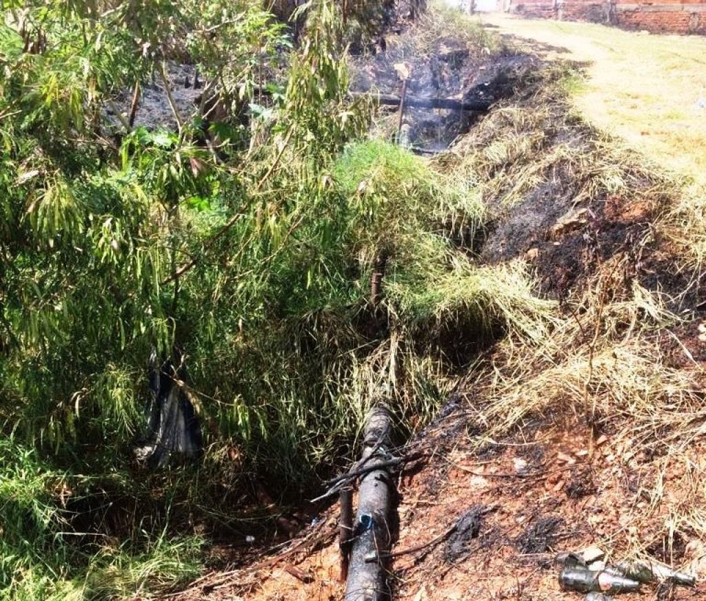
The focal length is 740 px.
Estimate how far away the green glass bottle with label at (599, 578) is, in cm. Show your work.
Opposite edges: (558, 576), (639, 588)
Real span ~ 30.7 cm
Apparent span = sqrt((639 - 558)**2 + (588 - 576)**2) = 82 px
Distance from the camera = focal length * real span / apparent span = 740 * 30.7 / 82 = 277.0 cm
